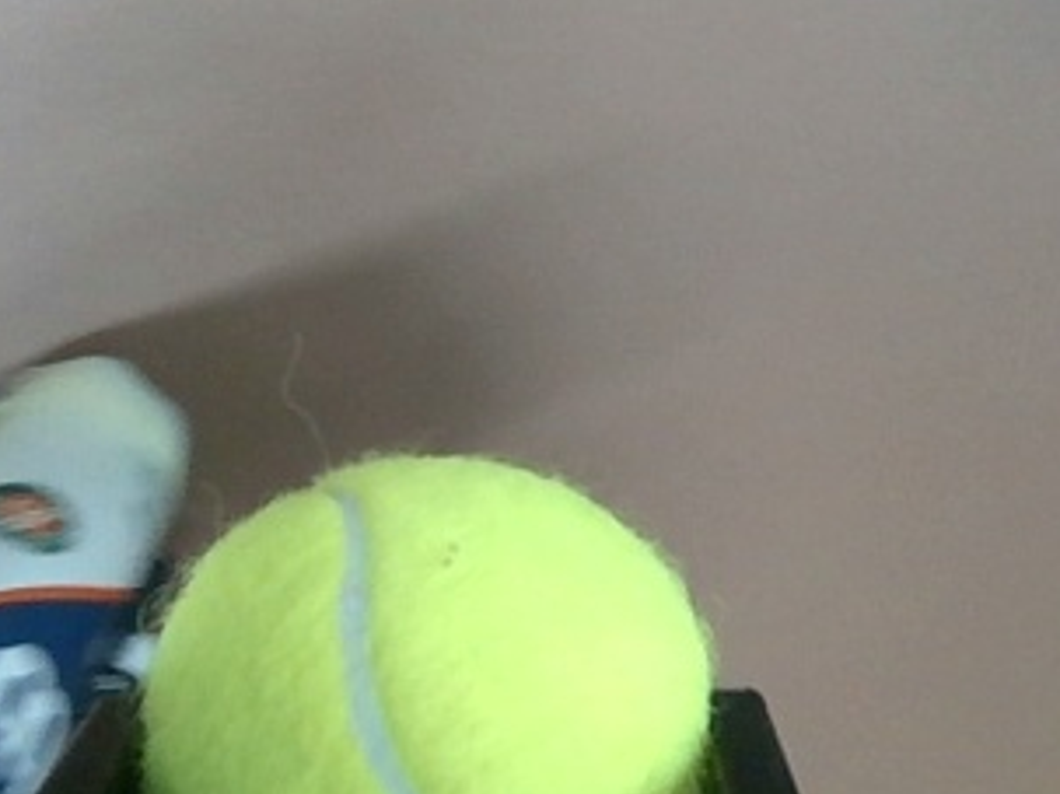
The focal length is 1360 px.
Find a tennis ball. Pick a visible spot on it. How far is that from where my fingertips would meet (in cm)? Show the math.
Where the fingertips would meet: pixel (429, 747), depth ≈ 16.4 cm
Tennis ball: pixel (428, 694), depth ≈ 12.3 cm
Forward = object depth - fingertip depth = 12.3 - 16.4 = -4.1 cm
Right of the fingertips ≈ 0.3 cm
Down from the fingertips ≈ -2.0 cm
Distance = sqrt(forward^2 + right^2 + down^2) = sqrt((-4.1)^2 + 0.3^2 + (-2.0)^2) = 4.6 cm
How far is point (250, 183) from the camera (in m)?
0.458
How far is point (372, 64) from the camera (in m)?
0.447
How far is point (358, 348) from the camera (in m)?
0.477
